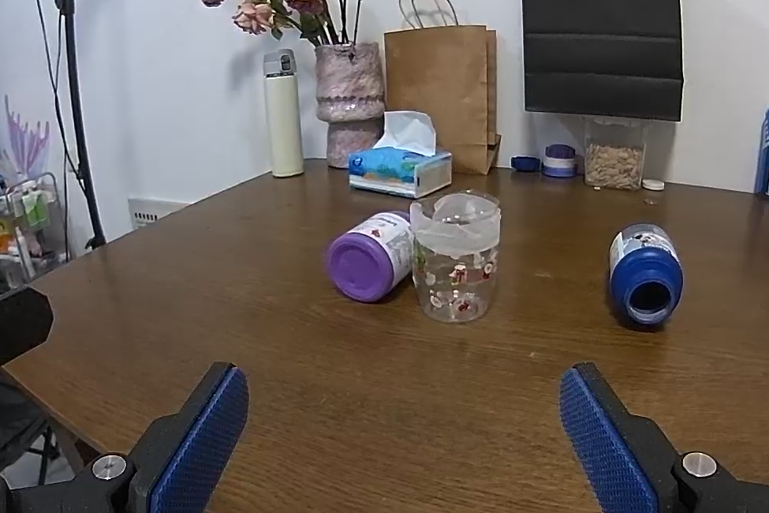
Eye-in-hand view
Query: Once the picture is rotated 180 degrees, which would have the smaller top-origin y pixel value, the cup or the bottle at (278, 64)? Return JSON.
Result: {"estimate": "the cup"}
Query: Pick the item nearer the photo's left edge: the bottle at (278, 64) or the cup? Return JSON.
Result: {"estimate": "the bottle"}
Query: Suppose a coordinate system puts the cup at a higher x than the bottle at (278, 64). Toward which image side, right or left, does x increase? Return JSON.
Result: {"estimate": "right"}
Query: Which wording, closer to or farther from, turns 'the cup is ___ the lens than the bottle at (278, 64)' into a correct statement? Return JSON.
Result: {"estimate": "closer to"}
